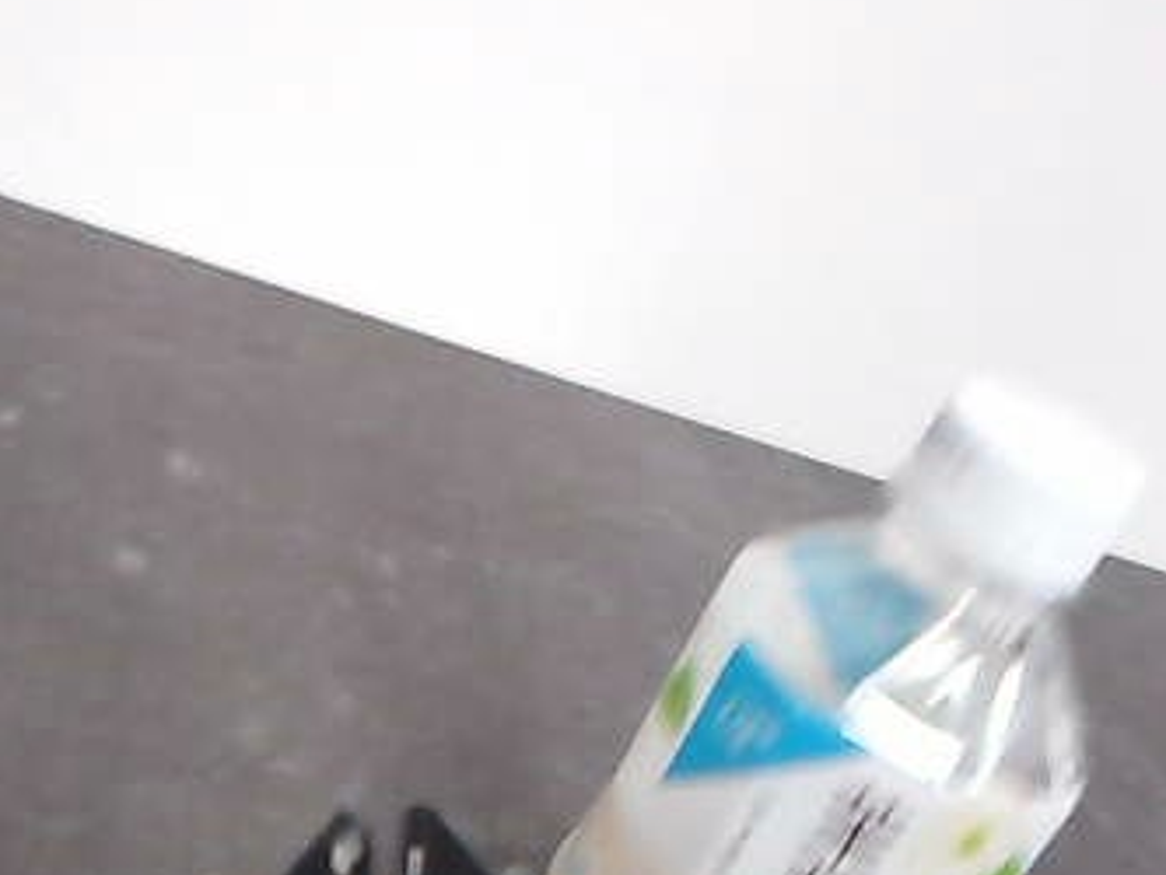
how wide the white ribbed cap @ <1010, 477> is? A rough figure will do. Reply in plain English.
3 cm

The white ribbed cap @ <1010, 477> to the bottle @ <856, 764>, how far? A rough figure will do. Reply in plain English.
The distance is about 5 cm.

